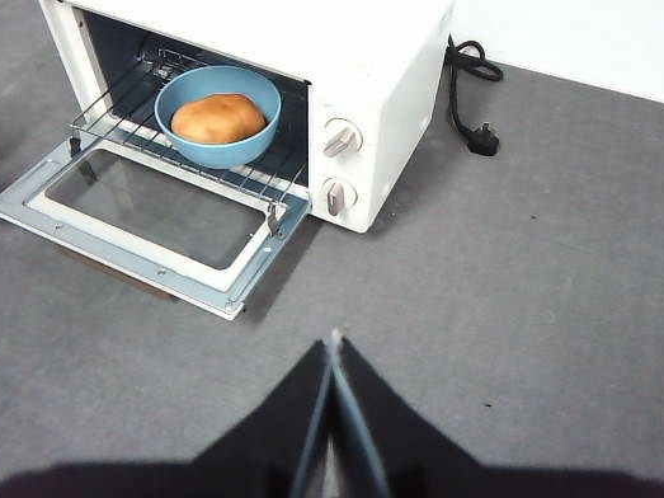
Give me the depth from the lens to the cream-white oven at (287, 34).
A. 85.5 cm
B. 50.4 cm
B

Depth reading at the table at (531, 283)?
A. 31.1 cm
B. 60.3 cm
B

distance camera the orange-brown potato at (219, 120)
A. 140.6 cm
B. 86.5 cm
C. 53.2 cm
C

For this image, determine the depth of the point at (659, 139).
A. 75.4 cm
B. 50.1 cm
A

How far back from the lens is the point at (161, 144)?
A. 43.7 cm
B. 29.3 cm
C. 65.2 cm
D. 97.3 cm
C

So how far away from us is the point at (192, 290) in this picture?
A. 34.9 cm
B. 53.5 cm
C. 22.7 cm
B

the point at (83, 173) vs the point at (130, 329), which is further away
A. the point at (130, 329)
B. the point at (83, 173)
B

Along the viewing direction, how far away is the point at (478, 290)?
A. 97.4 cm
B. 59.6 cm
B

